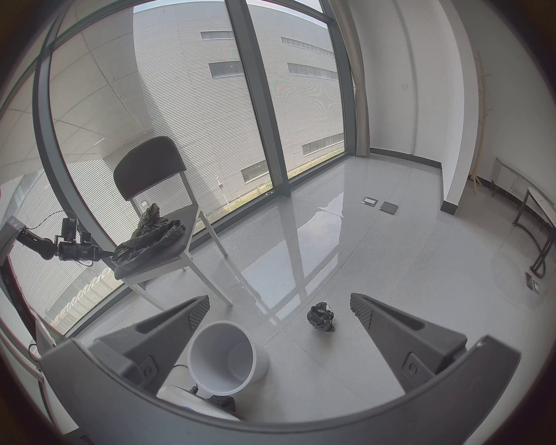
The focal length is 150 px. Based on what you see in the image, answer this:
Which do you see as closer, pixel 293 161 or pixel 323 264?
pixel 323 264

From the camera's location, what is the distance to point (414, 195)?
1.059 metres

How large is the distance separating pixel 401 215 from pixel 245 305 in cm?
119.8

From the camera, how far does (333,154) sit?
1949 millimetres

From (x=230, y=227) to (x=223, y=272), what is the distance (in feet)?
1.471

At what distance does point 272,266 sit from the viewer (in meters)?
0.843

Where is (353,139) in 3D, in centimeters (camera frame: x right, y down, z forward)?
(113.2, -125.0, 192.2)

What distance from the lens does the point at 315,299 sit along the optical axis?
643 mm

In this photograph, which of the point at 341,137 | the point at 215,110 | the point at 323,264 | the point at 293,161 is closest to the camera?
the point at 323,264

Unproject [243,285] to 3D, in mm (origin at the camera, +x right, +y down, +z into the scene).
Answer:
(-185, 346, 777)

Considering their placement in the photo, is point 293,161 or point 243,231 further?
point 293,161

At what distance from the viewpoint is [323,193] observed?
4.437 ft

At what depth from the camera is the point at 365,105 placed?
4.975 feet

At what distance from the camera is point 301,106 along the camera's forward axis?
1.317 m

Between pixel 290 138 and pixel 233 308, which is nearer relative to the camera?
pixel 233 308

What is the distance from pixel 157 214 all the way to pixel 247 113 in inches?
41.04

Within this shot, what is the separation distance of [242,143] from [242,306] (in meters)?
1.169

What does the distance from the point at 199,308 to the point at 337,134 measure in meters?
2.389

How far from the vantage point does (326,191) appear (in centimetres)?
137.8

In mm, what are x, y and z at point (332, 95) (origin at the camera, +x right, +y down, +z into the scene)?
(715, -1664, 1521)

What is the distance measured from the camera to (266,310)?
64.9 cm

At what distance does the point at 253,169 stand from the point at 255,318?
3.746 ft

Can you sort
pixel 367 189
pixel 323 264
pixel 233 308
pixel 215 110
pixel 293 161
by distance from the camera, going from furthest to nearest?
pixel 293 161
pixel 367 189
pixel 215 110
pixel 323 264
pixel 233 308
